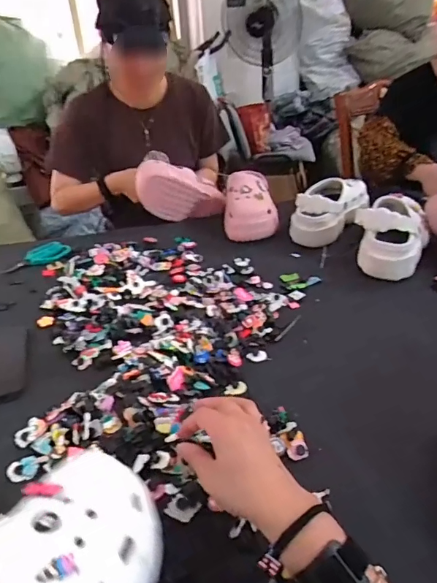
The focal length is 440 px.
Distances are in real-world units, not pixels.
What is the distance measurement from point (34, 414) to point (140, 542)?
27.3 centimetres

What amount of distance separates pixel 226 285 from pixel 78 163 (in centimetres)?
65.8

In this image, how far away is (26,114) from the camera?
99.30 inches

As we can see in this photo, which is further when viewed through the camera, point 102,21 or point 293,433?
point 102,21

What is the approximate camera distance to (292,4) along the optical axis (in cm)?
241.2

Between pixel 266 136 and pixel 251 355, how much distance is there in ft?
6.86

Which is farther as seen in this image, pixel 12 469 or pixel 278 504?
pixel 12 469

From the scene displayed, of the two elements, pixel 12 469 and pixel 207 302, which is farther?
pixel 207 302

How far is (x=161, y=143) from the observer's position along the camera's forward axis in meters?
1.25

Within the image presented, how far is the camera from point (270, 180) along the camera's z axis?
8.027ft

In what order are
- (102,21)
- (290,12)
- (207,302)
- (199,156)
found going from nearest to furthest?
(207,302), (102,21), (199,156), (290,12)

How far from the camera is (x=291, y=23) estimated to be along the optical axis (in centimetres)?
242.7

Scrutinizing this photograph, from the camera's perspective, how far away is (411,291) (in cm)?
77.2

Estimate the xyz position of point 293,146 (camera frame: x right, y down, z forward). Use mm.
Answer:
(428, -830, 2519)

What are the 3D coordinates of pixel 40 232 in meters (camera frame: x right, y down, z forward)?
(-0.939, -0.310, 2.323)

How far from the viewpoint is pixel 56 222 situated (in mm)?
2325

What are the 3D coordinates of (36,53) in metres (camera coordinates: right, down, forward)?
(-0.988, -1.289, 2.386)

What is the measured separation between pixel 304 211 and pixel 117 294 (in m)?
0.40

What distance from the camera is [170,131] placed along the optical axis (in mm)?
1229

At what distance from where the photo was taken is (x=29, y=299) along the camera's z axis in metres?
0.78

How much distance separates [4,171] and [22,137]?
25.2 cm

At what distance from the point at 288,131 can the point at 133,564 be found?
2.46 m

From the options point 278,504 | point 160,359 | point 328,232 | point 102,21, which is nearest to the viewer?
point 278,504
